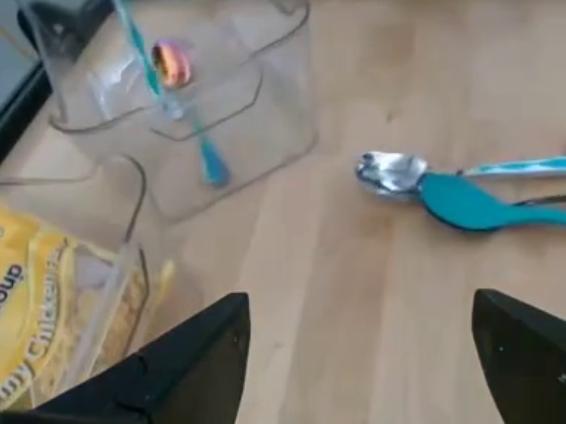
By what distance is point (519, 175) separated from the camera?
11.96 inches

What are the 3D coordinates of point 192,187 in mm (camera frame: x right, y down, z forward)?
(-62, -17, 335)

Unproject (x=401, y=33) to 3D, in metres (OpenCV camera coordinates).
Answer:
(0.106, -0.159, 0.420)

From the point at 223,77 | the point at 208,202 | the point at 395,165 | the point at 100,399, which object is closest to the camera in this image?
the point at 100,399

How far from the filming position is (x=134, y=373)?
0.226ft

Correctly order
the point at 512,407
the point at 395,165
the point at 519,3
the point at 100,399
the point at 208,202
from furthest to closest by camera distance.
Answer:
the point at 519,3, the point at 208,202, the point at 395,165, the point at 512,407, the point at 100,399

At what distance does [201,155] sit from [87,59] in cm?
25.9

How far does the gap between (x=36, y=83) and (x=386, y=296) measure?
1.281ft

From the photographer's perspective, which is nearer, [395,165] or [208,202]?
[395,165]

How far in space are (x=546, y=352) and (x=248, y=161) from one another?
0.909ft

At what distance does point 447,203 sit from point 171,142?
173 millimetres

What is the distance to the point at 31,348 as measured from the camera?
0.245 m

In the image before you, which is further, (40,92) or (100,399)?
(40,92)

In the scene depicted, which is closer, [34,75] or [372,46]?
[372,46]

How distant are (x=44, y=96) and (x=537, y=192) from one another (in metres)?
0.438

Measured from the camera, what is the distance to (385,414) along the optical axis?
240 millimetres

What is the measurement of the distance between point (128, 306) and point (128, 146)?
93mm

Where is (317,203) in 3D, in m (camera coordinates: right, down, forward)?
(0.024, -0.006, 0.329)

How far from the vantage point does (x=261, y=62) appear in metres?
0.277

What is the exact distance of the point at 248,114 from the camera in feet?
0.991

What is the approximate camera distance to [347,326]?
272 mm

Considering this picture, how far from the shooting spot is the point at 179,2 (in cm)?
52.5

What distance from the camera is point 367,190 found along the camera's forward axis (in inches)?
12.84
